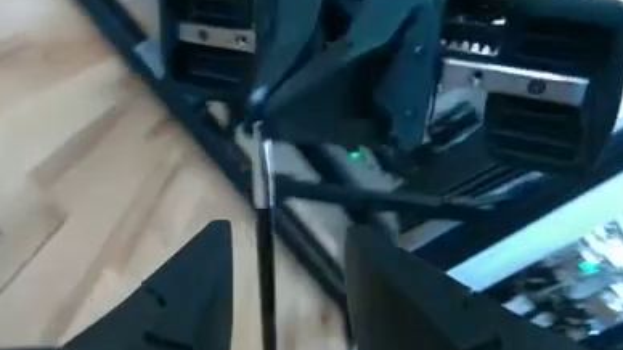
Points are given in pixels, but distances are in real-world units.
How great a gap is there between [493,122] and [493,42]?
0.033m

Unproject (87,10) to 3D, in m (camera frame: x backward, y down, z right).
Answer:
(-0.557, -0.187, -0.254)

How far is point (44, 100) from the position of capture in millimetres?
403

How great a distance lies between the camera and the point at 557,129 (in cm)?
20.9

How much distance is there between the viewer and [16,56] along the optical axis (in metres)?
0.402

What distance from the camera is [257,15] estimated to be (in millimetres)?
214

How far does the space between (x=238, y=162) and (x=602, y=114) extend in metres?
0.478

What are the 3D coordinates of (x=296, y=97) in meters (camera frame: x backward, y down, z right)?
(-0.171, -0.026, -0.005)

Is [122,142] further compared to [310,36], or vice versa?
[122,142]

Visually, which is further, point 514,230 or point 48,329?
point 514,230

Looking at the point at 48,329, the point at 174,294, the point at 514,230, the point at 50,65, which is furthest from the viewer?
the point at 514,230

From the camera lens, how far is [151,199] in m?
0.464

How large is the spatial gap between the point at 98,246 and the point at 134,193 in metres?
0.084

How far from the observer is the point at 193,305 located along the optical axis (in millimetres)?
69

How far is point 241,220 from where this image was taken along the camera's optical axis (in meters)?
0.607

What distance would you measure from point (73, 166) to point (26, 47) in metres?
0.124

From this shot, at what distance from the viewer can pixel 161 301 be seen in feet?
0.227

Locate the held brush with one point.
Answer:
(265, 270)
